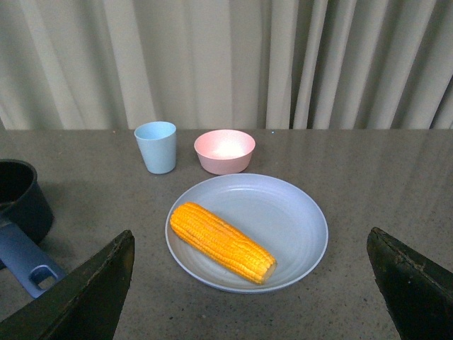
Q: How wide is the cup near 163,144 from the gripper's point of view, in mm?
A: About 68 millimetres.
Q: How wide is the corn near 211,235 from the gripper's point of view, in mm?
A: About 48 millimetres.
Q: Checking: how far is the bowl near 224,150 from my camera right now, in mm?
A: About 614 millimetres.
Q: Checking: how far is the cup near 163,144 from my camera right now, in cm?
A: About 51.8 centimetres.
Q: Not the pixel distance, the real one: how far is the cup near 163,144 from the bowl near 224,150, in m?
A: About 0.146 metres.
